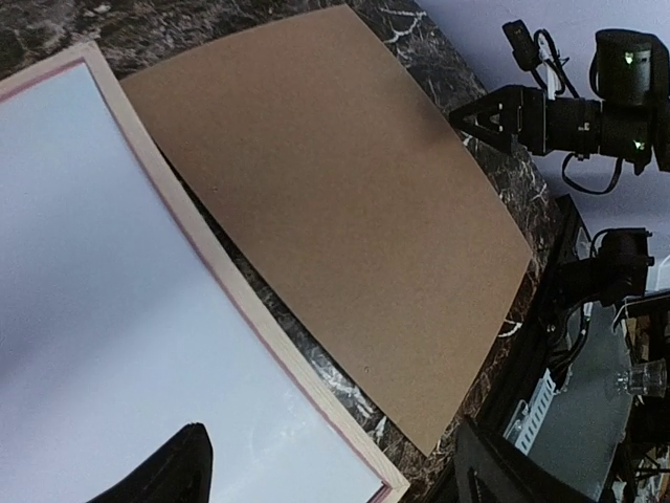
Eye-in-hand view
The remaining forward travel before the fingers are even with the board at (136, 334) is 9.8 centimetres.
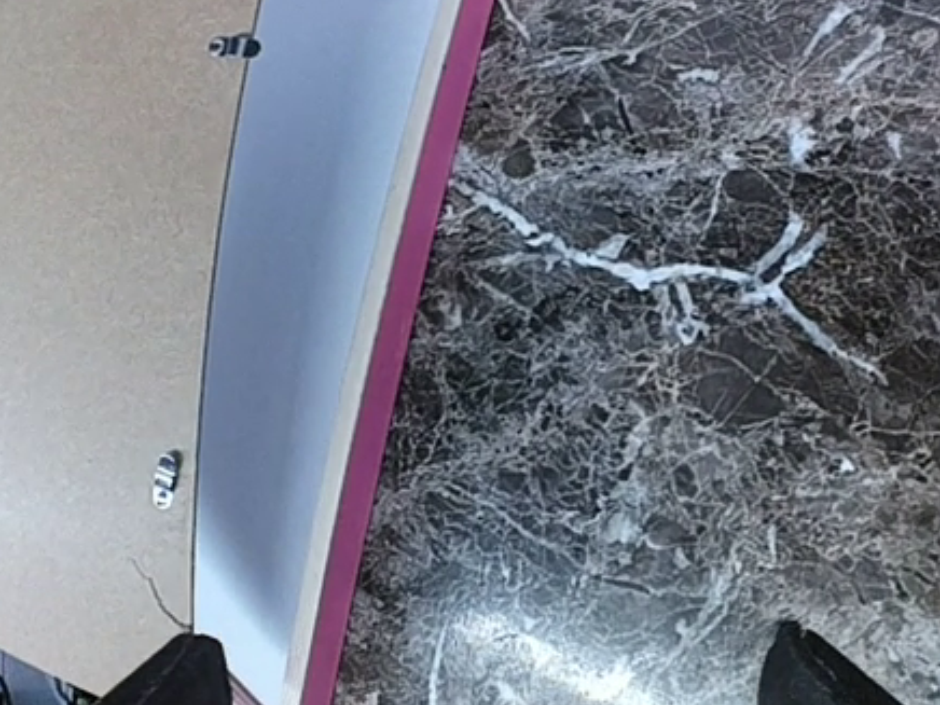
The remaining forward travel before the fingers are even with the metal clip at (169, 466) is 14.2 centimetres.
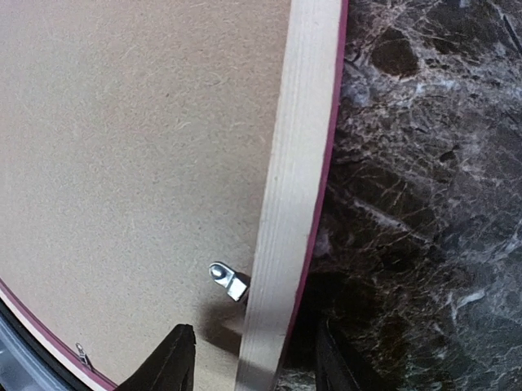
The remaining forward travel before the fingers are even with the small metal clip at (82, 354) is 2.1 centimetres.
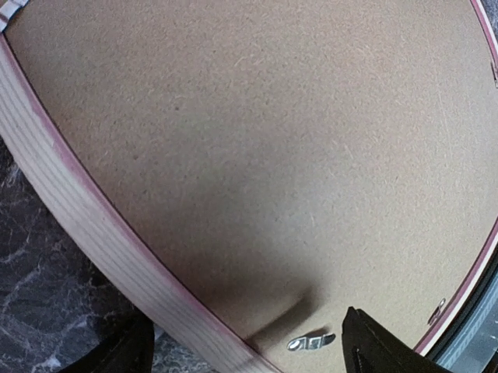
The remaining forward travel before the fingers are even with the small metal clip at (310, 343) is 0.7 centimetres.
